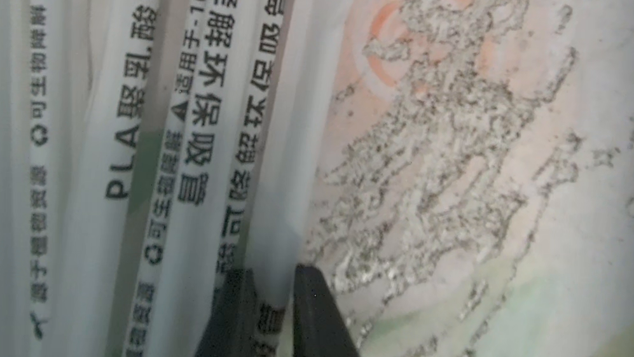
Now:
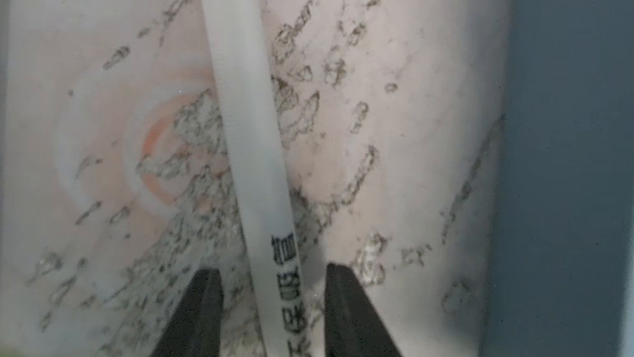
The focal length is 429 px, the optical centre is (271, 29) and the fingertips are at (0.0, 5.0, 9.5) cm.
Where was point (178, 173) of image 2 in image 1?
[400, 57]
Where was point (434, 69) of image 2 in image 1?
out of view
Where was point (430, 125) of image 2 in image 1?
[626, 33]
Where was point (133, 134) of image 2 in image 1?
[363, 16]
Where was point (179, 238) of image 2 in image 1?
[396, 121]
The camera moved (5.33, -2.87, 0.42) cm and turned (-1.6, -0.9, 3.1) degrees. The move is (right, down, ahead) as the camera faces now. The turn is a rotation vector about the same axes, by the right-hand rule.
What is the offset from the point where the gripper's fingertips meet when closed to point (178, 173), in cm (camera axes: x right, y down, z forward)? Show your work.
In image 1: (400, 57)
Lens distortion: small
With the camera's turn undone = (400, 57) rotated by (1.6, 0.9, -3.1) degrees = (408, 38)
Parallax in x = 408 - 178 = 230 px
Pixels from centre = 408 - 271 = 137 px
Depth = (focal length * move right - pixels from centre * move ahead) / parallax = (429 * 5.33 - 137 * 0.42) / 230 = (2286.57 - 57.54) / 230 = 2229.03 / 230 = 9.7 cm
Right of the camera ~ -2.1 cm
Down from the camera ~ 3.0 cm
Offset = (right, down, depth) - fingertips = (-2.1, 3.0, 9.7) - (0.0, 5.0, 9.5) = (-2.1, -2.0, 0.2) cm
Would closing now pinch that exact spot? maybe
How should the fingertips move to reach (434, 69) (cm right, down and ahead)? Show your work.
In image 1: out of view, so can't triangulate
Depth ~ 10.3 cm
Right of the camera = (x - centre x) * depth / focal length = (434 - 271) * 10.3 / 429 = 3.9 cm
Down from the camera = (y - centre y) * depth / focal length = (69 - 29) * 10.3 / 429 = 1.0 cm
Offset = (right, down, depth) - fingertips = (3.9, 1.0, 10.3) - (0.0, 5.0, 9.5) = (3.9, -4.0, 0.8) cm
Would closing now pinch that exact spot? no
